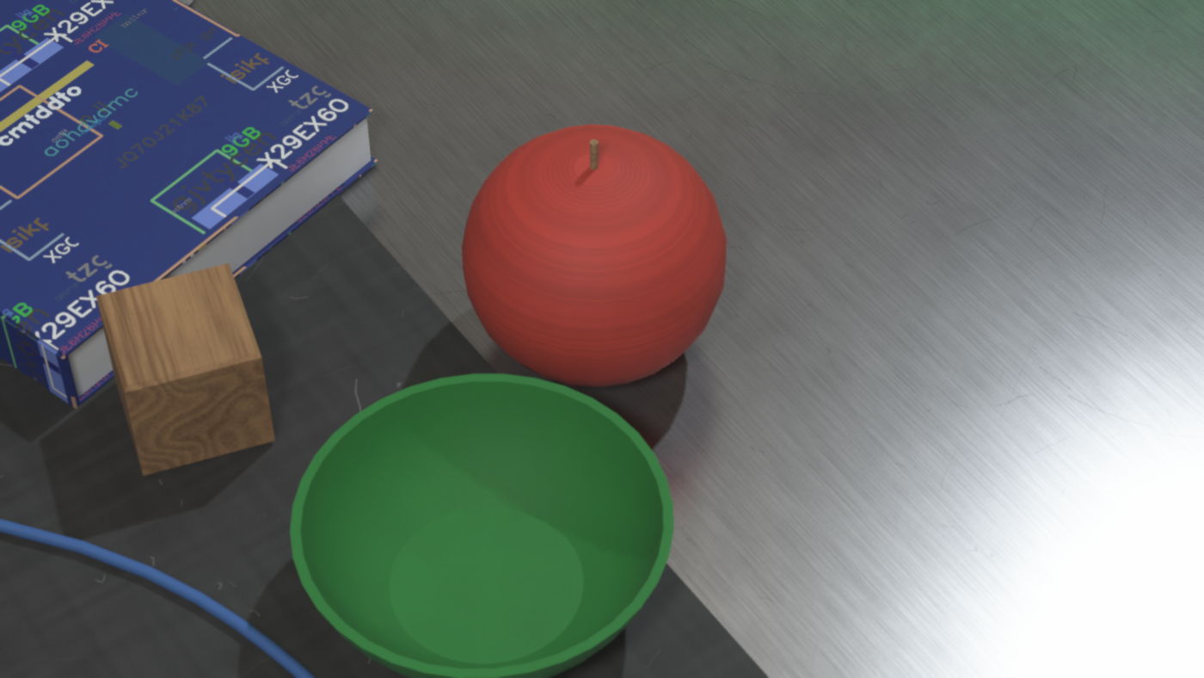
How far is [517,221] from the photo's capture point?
0.718m

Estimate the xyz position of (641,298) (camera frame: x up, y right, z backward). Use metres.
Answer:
(0.012, 0.012, -0.714)

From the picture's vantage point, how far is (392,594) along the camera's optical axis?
70.4 cm

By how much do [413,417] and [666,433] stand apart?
8.4cm

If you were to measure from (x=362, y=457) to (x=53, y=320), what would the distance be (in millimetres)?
115

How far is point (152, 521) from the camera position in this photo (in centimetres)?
72.7

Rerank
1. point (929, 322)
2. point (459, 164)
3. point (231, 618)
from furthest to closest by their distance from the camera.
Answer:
point (459, 164), point (929, 322), point (231, 618)

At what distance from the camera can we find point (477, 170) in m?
0.832

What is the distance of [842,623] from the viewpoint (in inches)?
27.67

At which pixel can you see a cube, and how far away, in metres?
(187, 368), 0.713 metres

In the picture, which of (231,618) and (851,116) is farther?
(851,116)

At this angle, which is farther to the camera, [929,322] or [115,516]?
[929,322]

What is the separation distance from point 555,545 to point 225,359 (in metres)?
0.114

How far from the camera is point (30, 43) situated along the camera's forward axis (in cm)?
83.8

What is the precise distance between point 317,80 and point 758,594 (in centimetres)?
24.8

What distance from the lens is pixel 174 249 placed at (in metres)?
0.770

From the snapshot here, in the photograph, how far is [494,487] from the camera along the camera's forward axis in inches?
28.60

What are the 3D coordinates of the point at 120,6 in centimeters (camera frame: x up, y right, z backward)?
(11.9, -17.2, -85.1)
